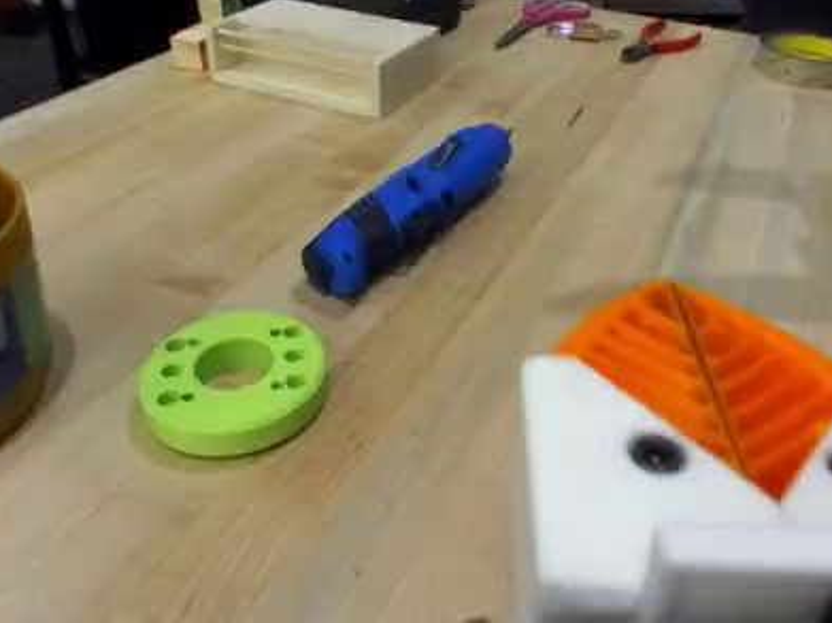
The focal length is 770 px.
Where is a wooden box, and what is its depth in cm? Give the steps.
Position in the image: (343, 60)
Edge pixels: (212, 35), (433, 78)
Apparent size = sqrt((433 - 212)^2 + (78 - 35)^2) = 225 px
True size: about 20.7 cm
Distance from the camera = focal length * true size / apparent size = 770 * 20.7 / 225 = 70.8 cm
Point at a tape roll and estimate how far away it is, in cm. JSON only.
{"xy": [805, 60], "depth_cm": 78.2}
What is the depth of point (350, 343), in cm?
42.6
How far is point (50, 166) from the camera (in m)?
0.575
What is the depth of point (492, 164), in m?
0.550
